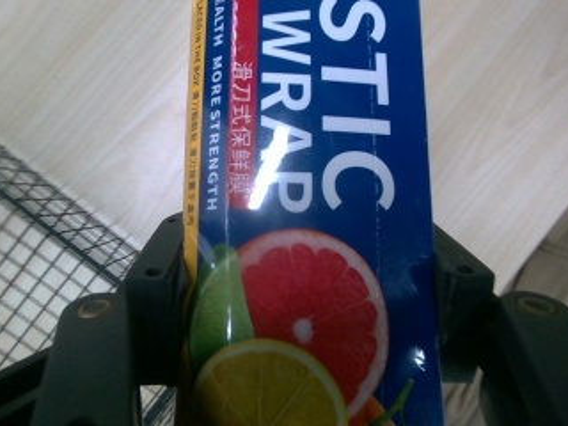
Q1. How far is the box at pixel (313, 205) from where the picture was taken? Tell me briefly.
A1. 74 millimeters, roughly.

Q2. pixel (71, 148) further than 430 millimeters from cam
Write 1 for yes and 0 for no.
A2. 0

Q3. Estimate how far from the lens pixel (114, 77) is. Answer in a sentence.
A3. The camera is 235 millimeters from pixel (114, 77).

Q4. Looking at this photo, what's the depth of pixel (423, 235)? Tell me briefly.
A4. Maybe 78 millimeters.

Q5. Could you estimate how far pixel (536, 260) is from the camera? Tell me briefly.
A5. Depth: 360 millimeters.

Q6. Checking: how far is pixel (134, 183) from my camera right now? Answer in a sentence.
A6. The depth is 241 millimeters.

